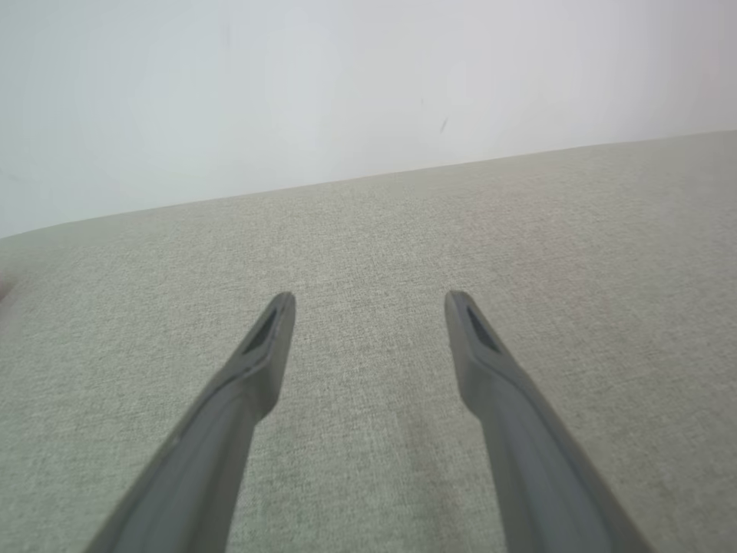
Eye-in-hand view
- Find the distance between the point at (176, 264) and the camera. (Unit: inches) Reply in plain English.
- The z-distance from the camera to the point at (176, 264) is 10.2 in.
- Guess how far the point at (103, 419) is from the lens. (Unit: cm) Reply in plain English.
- The camera sees the point at (103, 419) at a depth of 16.2 cm.
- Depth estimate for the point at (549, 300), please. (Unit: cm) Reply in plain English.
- The point at (549, 300) lies at roughly 20.2 cm from the camera.
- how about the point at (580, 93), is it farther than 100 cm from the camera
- No
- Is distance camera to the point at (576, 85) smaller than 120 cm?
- Yes
